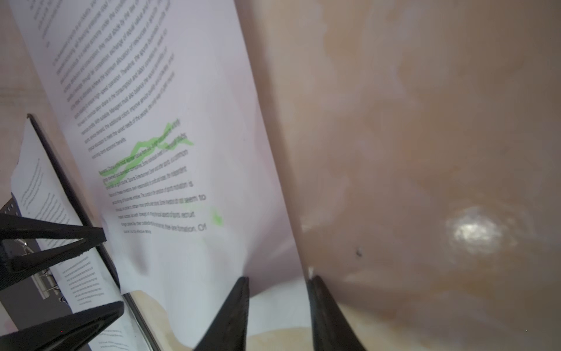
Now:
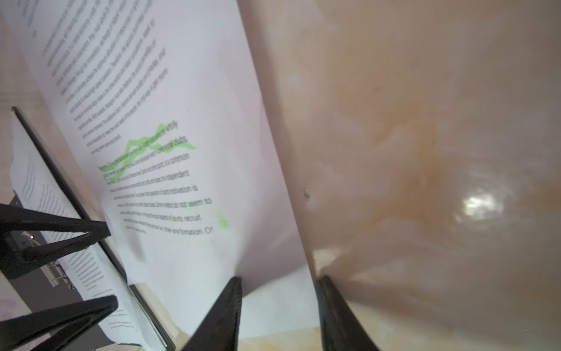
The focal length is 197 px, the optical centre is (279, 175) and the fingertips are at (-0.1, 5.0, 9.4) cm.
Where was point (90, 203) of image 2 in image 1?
[90, 210]
